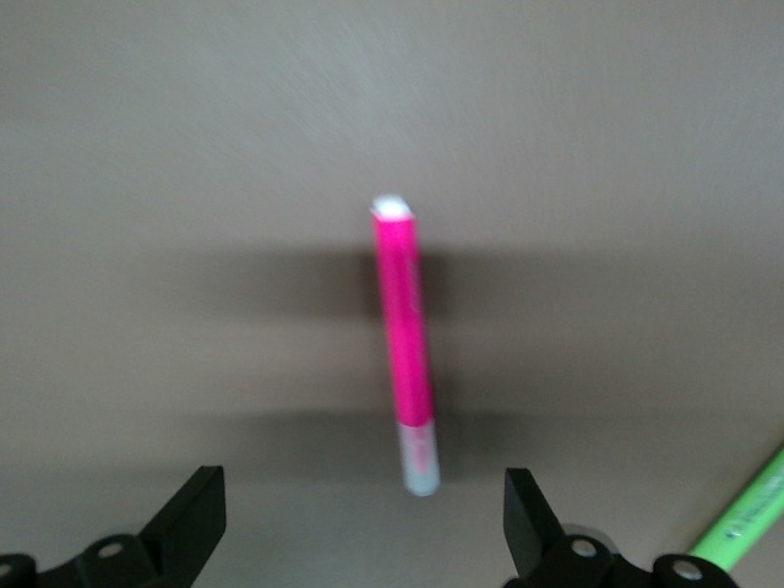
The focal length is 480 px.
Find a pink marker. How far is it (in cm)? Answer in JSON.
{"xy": [396, 251], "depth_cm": 18.9}
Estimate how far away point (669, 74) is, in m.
0.190
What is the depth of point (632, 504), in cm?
24.0
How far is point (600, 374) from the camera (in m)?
0.221
